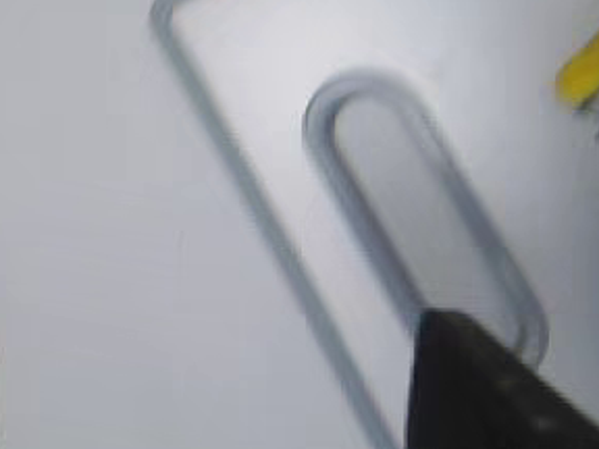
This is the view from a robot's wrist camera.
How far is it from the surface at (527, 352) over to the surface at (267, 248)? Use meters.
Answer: 0.086 m
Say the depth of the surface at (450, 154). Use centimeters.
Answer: 32.4 cm
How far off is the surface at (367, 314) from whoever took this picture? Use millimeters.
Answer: 334 mm
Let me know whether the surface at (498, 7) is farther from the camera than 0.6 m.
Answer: No
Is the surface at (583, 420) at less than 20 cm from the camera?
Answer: Yes
